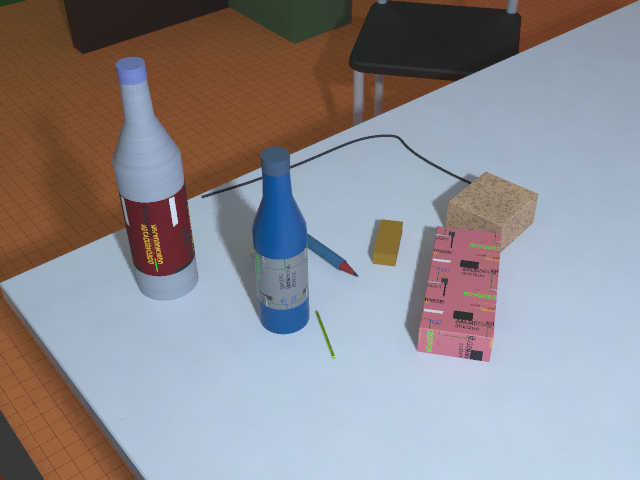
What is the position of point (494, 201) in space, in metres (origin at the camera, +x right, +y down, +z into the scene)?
(0.228, -0.050, 1.080)

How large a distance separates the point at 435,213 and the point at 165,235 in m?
0.389

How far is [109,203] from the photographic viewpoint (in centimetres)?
247.3

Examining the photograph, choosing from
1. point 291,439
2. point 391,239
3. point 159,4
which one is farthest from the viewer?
point 159,4

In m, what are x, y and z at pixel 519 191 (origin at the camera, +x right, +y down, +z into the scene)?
(0.265, -0.064, 1.096)

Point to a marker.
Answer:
(329, 255)

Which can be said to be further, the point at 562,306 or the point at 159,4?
the point at 159,4

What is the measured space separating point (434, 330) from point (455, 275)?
9.7 cm

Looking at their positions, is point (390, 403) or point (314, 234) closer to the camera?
point (390, 403)

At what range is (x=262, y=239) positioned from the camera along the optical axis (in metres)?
0.884

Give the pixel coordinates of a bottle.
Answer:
(152, 192)

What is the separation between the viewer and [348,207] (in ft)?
3.797

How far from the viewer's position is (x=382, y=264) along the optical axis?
1060 mm

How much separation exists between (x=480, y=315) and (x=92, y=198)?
1.801 meters

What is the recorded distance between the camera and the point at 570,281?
1.031m

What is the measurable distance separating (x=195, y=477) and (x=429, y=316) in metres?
0.310

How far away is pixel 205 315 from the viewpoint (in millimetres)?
994

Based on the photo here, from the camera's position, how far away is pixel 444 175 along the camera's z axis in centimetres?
121.5

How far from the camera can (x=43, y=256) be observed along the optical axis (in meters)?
2.286
